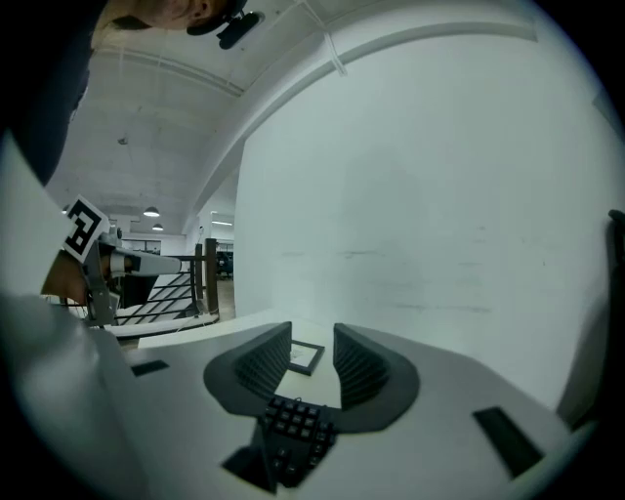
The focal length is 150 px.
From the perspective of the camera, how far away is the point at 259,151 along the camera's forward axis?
0.92m

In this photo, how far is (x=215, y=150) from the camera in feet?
5.78

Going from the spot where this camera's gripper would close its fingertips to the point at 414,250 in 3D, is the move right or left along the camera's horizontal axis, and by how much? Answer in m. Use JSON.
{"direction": "right", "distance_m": 0.283}

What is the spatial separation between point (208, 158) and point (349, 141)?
2.85 meters

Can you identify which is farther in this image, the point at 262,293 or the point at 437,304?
the point at 262,293

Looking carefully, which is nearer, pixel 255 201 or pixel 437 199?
pixel 437 199

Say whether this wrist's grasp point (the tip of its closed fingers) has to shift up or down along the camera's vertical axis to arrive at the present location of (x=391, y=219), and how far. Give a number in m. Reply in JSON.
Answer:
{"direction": "up", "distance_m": 0.144}

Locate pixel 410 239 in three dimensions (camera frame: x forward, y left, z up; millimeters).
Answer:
(365, -269, 28)

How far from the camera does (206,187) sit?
6.481 feet

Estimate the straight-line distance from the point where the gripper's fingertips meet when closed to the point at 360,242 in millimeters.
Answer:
394

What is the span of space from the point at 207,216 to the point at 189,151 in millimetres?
1792

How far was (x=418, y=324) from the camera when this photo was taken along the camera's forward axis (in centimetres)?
33.4

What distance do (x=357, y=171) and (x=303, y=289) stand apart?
19.99 inches

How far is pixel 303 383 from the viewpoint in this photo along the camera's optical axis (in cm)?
26.0

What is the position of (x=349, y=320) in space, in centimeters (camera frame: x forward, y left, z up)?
(47.1, -12.1, -24.4)

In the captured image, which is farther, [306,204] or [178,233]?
[178,233]

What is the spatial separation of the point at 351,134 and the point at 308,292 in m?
0.67

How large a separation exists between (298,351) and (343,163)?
2.137 feet

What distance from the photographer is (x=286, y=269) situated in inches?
26.85

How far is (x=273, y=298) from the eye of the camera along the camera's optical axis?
29.23 inches

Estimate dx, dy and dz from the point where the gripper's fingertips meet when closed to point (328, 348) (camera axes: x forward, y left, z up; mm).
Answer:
(293, -52, -247)

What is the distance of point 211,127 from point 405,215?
12.120 feet

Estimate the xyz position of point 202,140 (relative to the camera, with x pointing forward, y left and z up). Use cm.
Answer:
(233.7, 247.2, 244.3)

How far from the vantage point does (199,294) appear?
2.60 m

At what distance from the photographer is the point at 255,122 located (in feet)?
3.11

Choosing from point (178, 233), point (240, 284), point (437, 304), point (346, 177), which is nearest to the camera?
point (437, 304)

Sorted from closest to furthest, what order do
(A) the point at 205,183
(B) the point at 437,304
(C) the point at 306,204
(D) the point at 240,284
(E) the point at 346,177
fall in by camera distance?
1. (B) the point at 437,304
2. (E) the point at 346,177
3. (C) the point at 306,204
4. (D) the point at 240,284
5. (A) the point at 205,183
